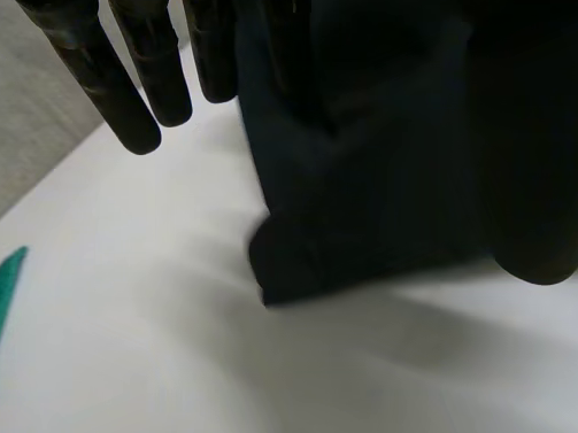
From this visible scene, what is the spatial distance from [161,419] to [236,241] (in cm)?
10.0

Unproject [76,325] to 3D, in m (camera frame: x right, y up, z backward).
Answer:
(-0.130, -0.067, -0.274)

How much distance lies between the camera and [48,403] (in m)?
0.233

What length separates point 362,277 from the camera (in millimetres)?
188

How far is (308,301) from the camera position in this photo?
19.7cm

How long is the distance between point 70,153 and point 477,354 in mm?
589

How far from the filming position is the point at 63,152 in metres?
0.595

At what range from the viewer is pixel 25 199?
1.818 ft

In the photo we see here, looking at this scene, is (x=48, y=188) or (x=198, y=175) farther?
(x=48, y=188)

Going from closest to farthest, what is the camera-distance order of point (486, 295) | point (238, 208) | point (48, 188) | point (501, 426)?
point (501, 426)
point (486, 295)
point (238, 208)
point (48, 188)

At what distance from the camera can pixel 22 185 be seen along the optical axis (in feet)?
1.861

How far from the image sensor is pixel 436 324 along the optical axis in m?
0.160

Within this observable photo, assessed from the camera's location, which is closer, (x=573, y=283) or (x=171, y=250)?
(x=573, y=283)

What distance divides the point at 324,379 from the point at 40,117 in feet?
1.808

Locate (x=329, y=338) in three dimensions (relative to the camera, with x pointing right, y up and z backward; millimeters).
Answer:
(16, -48, -177)

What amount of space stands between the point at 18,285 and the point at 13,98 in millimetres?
293

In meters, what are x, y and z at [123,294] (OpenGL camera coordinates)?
(-0.100, -0.047, -0.273)

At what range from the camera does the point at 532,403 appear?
127mm

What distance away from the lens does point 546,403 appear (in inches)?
4.96

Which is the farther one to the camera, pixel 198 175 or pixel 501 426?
pixel 198 175

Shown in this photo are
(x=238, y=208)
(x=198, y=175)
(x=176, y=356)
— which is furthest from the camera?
(x=198, y=175)

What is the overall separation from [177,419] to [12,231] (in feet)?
1.325

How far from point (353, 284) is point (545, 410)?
8.4 centimetres
